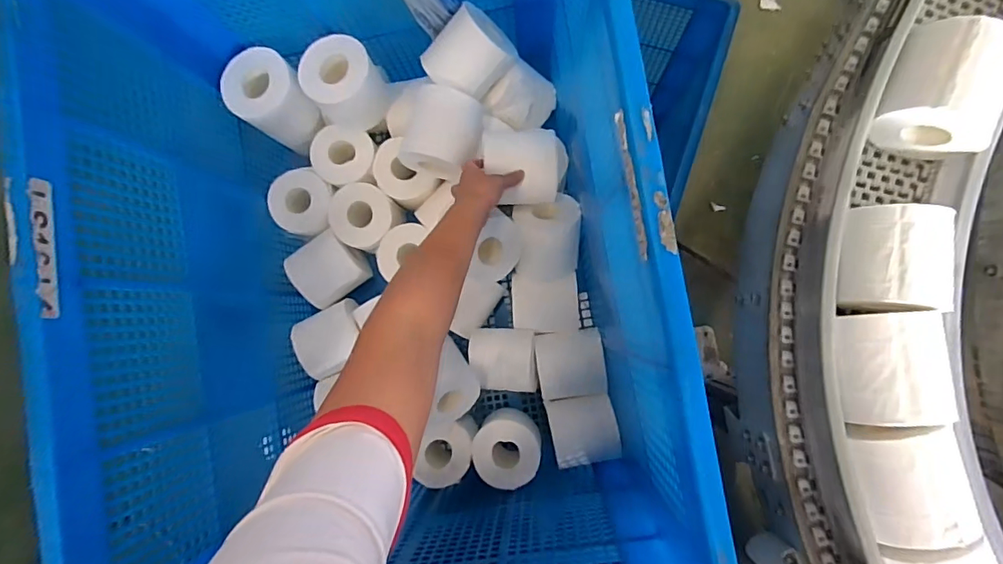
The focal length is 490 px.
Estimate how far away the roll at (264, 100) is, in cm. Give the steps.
Edges: (226, 65), (322, 124)
True size ≈ 18.1 cm
Size in the image = √((322 - 226)² + (124 - 65)²) = 113 px
Distance from the camera = focal length · true size / size in the image = 490 · 18.1 / 113 = 78.5 cm
